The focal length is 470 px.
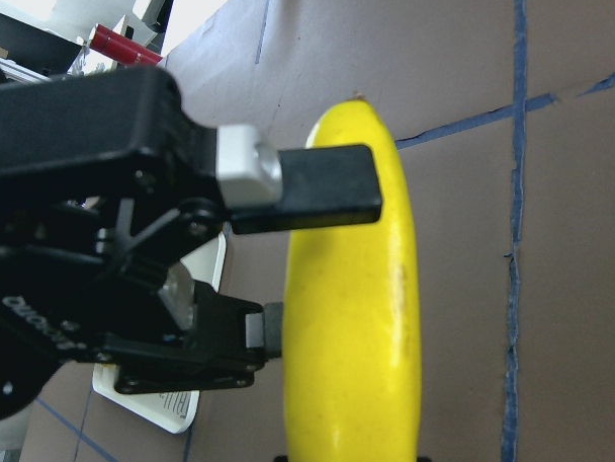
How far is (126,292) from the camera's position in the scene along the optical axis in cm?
14.6

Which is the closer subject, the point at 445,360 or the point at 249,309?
the point at 249,309

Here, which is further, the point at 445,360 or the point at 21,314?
the point at 445,360

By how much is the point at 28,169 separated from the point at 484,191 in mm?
315

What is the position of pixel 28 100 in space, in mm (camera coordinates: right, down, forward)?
(-65, -31, 110)

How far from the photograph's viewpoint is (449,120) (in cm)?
39.2

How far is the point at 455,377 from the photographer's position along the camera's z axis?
1.079 ft

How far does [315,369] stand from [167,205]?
60 mm

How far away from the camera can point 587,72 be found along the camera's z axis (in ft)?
1.028

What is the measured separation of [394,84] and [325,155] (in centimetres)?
35.1

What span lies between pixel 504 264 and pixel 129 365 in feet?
0.823

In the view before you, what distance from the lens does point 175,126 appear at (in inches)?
4.38

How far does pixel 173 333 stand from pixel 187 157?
8.5cm

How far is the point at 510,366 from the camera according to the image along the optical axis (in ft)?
0.992

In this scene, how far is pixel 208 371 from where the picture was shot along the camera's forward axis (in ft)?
0.646

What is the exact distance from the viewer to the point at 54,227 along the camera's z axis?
13.1 cm

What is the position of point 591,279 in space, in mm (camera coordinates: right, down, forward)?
(170, 29, 279)

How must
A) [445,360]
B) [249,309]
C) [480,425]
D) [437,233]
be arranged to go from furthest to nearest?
1. [437,233]
2. [445,360]
3. [480,425]
4. [249,309]

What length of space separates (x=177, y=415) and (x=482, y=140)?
49.5cm

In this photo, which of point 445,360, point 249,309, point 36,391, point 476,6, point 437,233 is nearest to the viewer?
point 36,391

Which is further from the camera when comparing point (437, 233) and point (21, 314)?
point (437, 233)

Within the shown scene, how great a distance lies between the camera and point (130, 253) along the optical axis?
133 mm

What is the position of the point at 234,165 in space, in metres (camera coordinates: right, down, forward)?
(-0.018, -0.016, 0.118)
